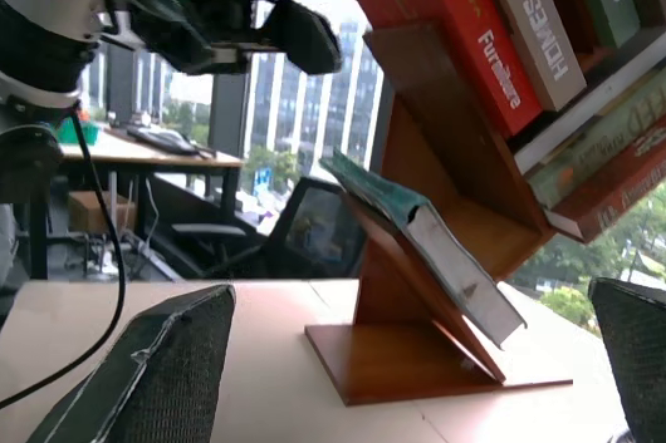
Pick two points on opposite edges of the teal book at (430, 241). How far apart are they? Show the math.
Physical span ≈ 17.8 cm
Opposite edges: (360, 167), (514, 329)
Apparent span = √((514 - 360)² + (329 - 167)²) = 224 px
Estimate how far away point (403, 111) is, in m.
0.487
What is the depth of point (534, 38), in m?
0.330
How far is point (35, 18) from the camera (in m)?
0.283
